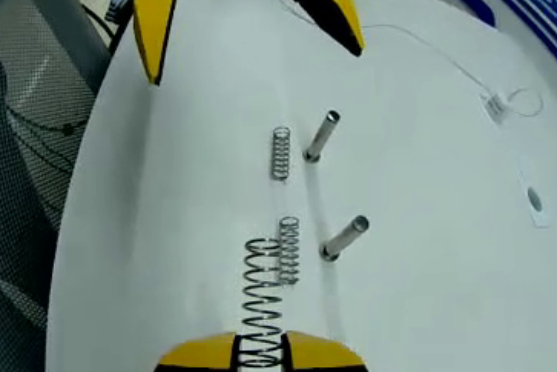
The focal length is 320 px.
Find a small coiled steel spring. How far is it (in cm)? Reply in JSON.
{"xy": [290, 223], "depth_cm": 25.9}
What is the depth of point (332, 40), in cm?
43.6
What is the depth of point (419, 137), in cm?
36.2
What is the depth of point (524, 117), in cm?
50.2
